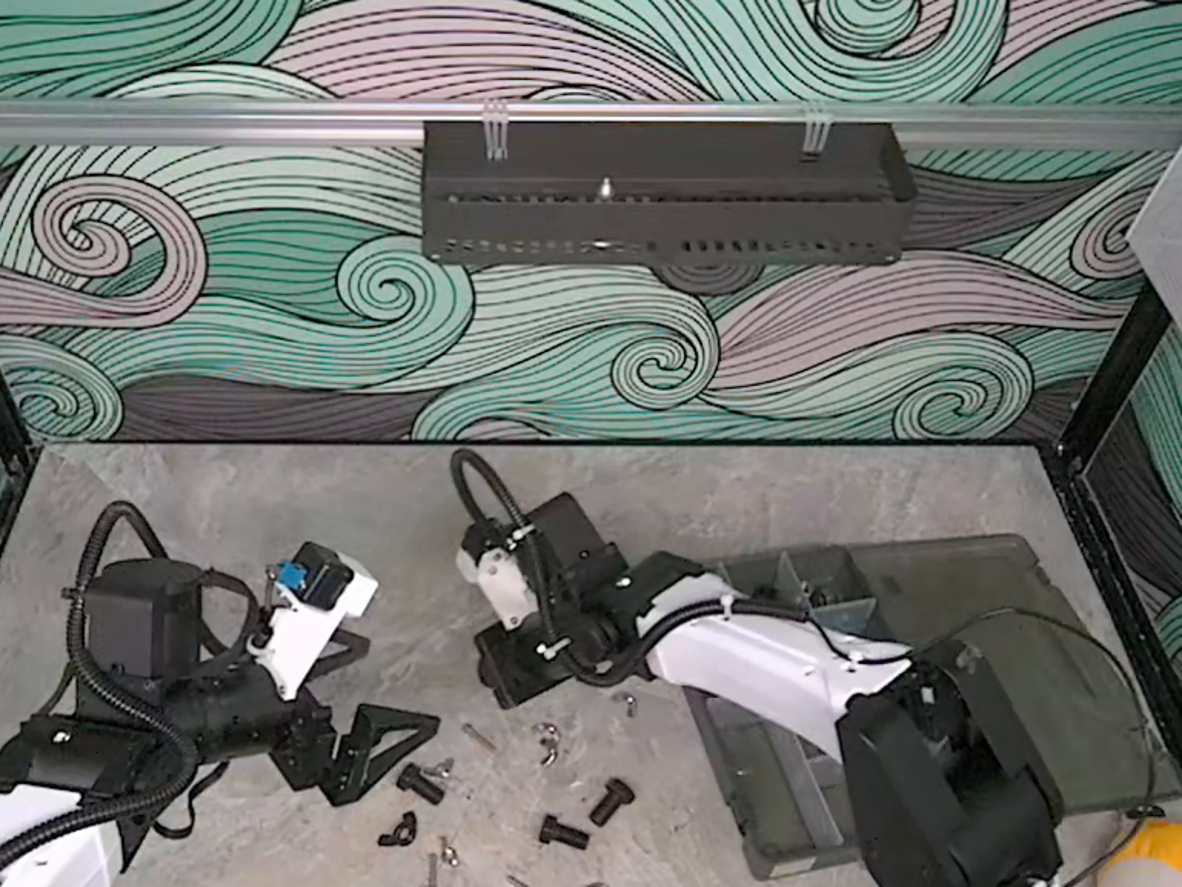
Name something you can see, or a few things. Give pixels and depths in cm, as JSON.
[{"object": "silver long screw", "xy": [434, 860], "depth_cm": 92.9}]
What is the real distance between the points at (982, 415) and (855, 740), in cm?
81.8
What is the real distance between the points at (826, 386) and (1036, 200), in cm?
27.4
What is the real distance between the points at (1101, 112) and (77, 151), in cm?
90.3
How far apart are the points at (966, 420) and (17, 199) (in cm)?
101.6
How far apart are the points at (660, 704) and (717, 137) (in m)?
0.506
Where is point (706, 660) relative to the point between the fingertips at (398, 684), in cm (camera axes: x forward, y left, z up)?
-9.5, -19.7, 2.8
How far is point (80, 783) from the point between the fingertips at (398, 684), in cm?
26.4
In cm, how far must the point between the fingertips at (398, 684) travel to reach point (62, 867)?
29.6
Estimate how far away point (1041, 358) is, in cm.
119.7
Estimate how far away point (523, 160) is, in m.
0.971
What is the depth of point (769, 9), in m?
0.913
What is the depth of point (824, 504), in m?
1.185
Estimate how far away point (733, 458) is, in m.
1.238
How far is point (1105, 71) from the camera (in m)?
0.952
